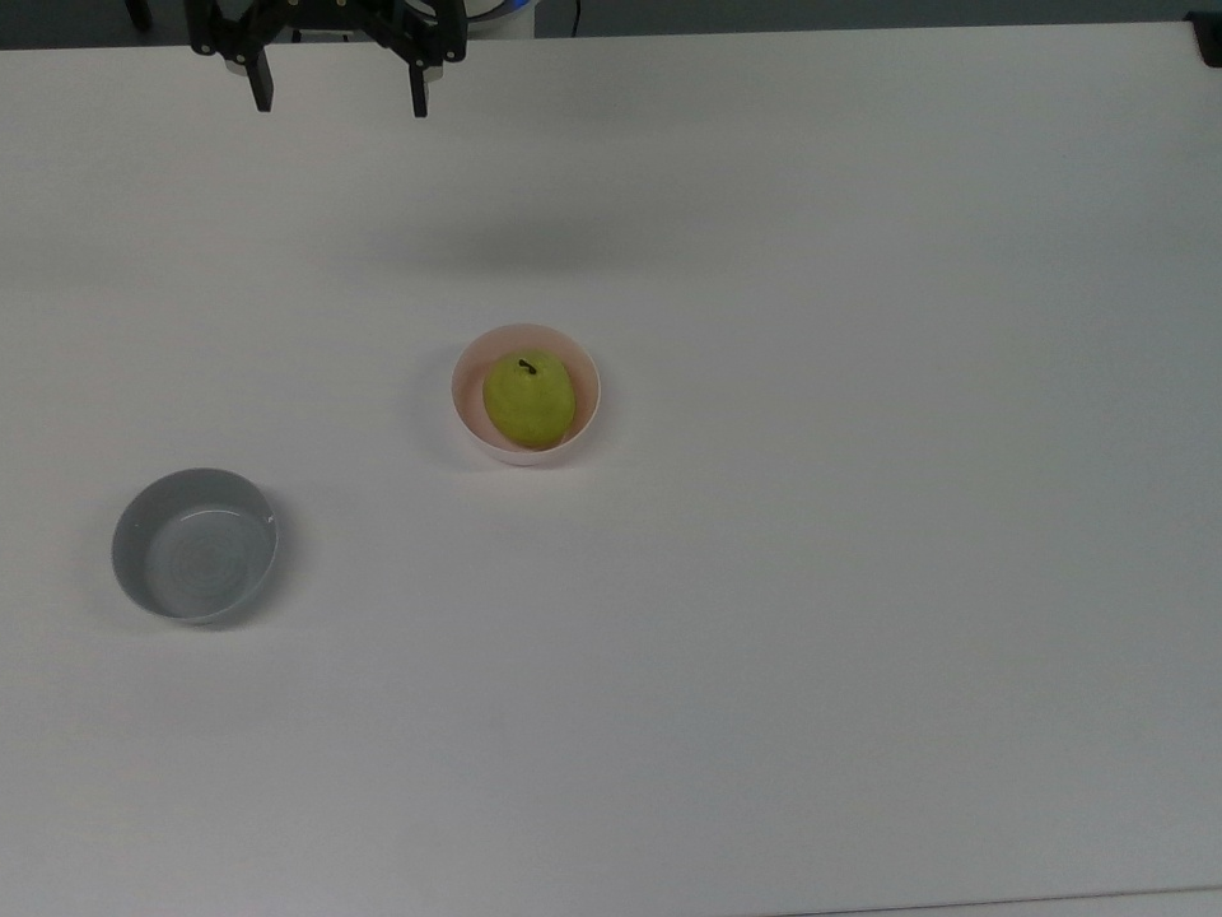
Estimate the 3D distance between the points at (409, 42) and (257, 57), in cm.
9.3
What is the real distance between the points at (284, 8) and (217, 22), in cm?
5.9
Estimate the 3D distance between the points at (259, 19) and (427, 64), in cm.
9.3
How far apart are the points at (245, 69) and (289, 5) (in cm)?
6.8
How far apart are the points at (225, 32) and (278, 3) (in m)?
0.054
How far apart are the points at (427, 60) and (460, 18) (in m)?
0.030
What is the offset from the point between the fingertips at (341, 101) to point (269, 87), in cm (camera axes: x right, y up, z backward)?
-4.3, 0.8, 0.2
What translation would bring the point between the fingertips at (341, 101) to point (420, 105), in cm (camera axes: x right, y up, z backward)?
4.9, -0.6, 1.3
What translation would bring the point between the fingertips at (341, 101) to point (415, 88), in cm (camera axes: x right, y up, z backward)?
4.7, 0.0, 2.4
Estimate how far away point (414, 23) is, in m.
0.636
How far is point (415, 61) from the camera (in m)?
0.635
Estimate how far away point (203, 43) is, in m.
0.626
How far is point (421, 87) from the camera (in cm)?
65.8
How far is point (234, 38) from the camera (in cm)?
63.1
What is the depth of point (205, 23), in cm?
61.5
